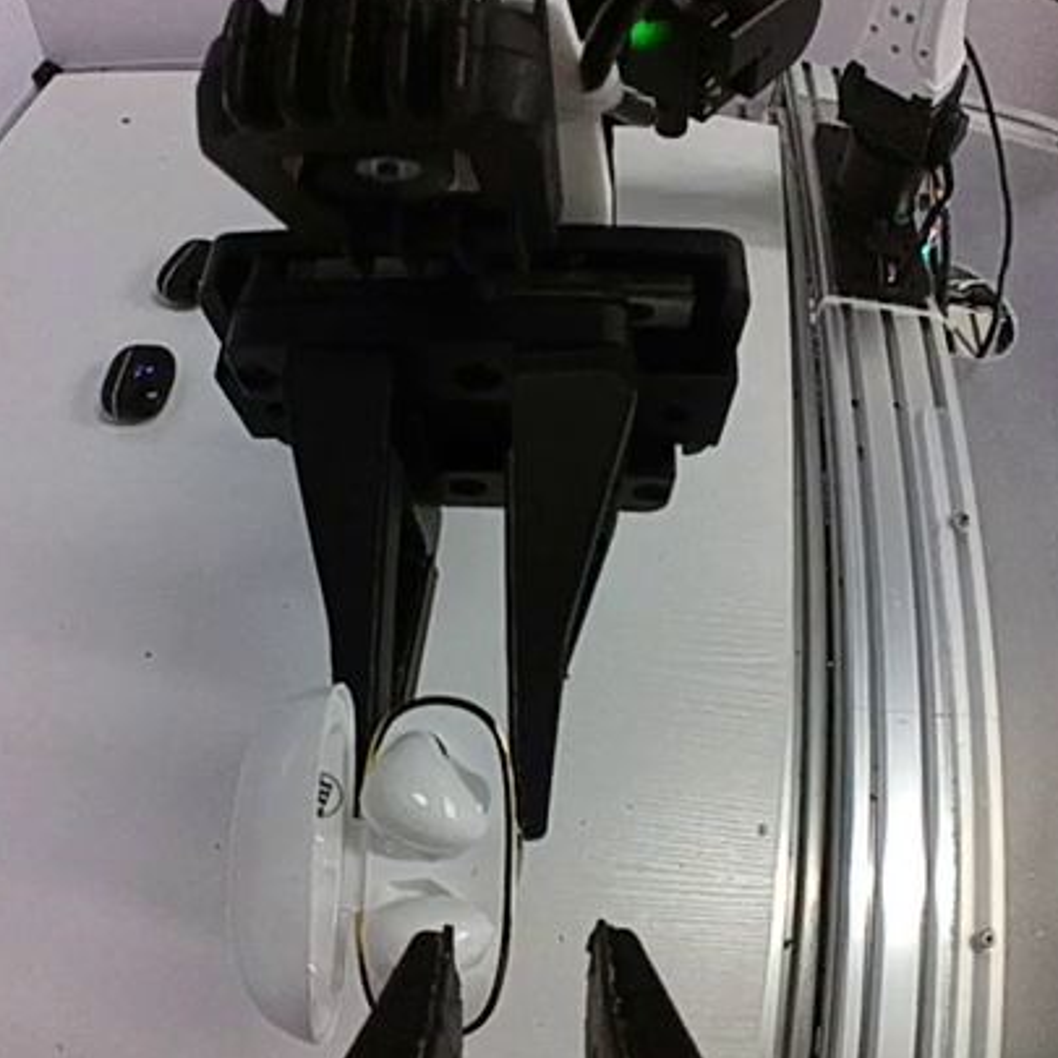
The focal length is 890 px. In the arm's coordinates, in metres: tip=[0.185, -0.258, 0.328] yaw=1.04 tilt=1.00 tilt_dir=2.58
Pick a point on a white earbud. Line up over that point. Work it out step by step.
White earbud: pixel (424, 805)
Going straight down, the gripper lands at: (520, 978)
Offset right in the image ≈ -0.014 m
Offset up in the image ≈ 0.023 m
Image right, in the arm's axes = (cos(yaw), sin(yaw)) = (cos(1.04), sin(1.04)) = (0.506, 0.862)
Image up, in the arm's axes = (-sin(yaw), cos(yaw)) = (-0.862, 0.506)
Move = offset right * image right + offset up * image up = -0.014 * (0.506, 0.862) + 0.023 * (-0.862, 0.506) = (-0.027, 0.000) m
Goal = tip + move = (0.185, -0.258) + (-0.027, 0.000) = (0.158, -0.258) m
Distance to move = sqrt((-0.027)^2 + 0.000^2) = 0.027 m
Lined up before the move (within 0.02 m)? 0.027 >= 0.02, so no
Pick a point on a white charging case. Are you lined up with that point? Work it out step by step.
White charging case: pixel (312, 865)
Going straight down, the gripper lands at: (520, 978)
Offset right in the image ≈ -0.029 m
Offset up in the image ≈ 0.013 m
Image right, in the arm's axes = (cos(yaw), sin(yaw)) = (cos(1.04), sin(1.04)) = (0.506, 0.862)
Image up, in the arm's axes = (-sin(yaw), cos(yaw)) = (-0.862, 0.506)
Move = offset right * image right + offset up * image up = -0.029 * (0.506, 0.862) + 0.013 * (-0.862, 0.506) = (-0.026, -0.018) m
Goal = tip + move = (0.185, -0.258) + (-0.026, -0.018) = (0.159, -0.276) m
Distance to move = sqrt((-0.026)^2 + (-0.018)^2) = 0.032 m
Lined up (within 0.02 m)? 0.032 >= 0.02, so no
